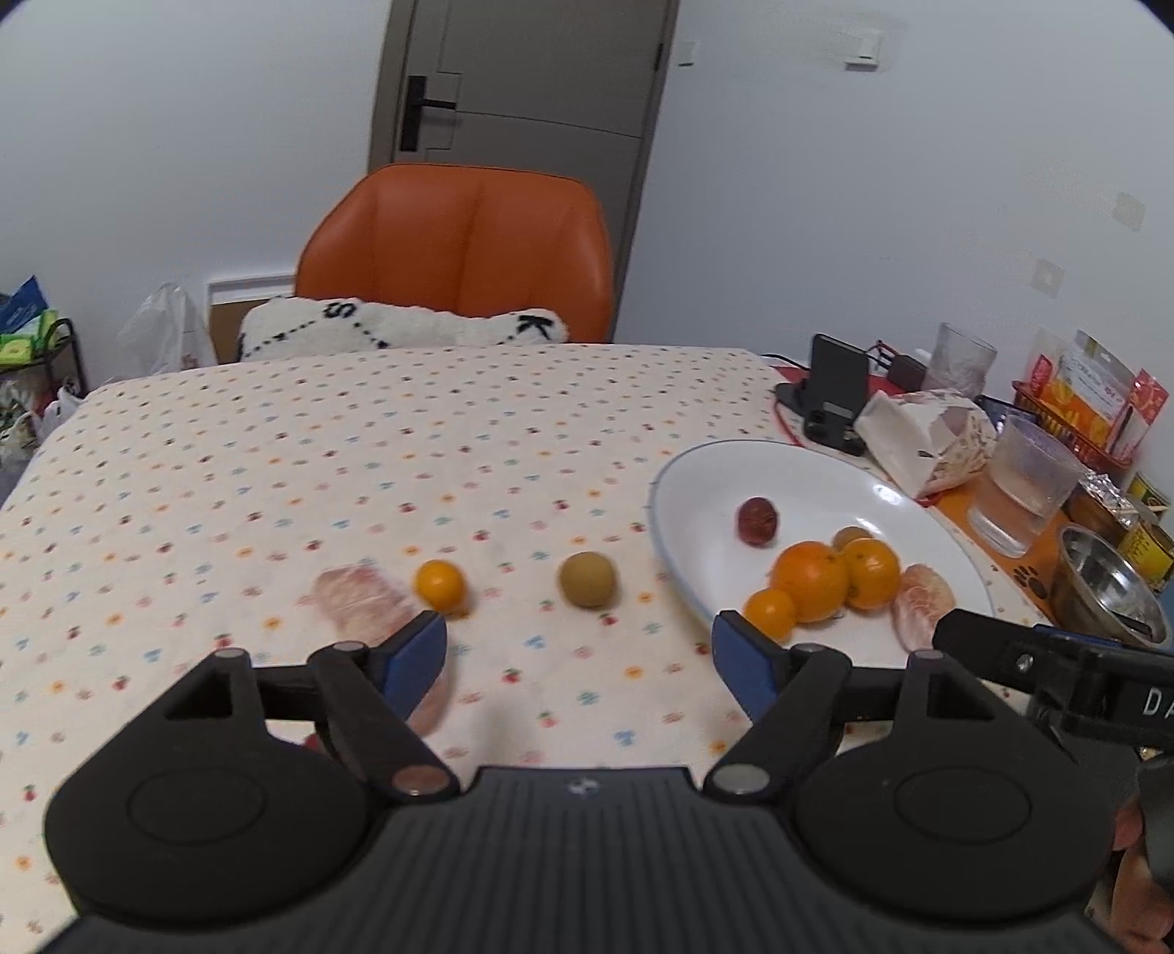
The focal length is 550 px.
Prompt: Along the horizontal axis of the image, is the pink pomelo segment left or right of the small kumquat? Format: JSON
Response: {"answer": "right"}

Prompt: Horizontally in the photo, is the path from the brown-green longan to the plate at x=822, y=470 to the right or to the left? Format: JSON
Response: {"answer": "right"}

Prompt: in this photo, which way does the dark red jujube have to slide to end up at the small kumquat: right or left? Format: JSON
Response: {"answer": "left"}

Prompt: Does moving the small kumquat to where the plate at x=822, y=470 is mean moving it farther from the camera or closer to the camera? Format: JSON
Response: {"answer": "farther"}

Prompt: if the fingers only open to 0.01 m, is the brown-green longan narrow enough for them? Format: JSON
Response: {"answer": false}

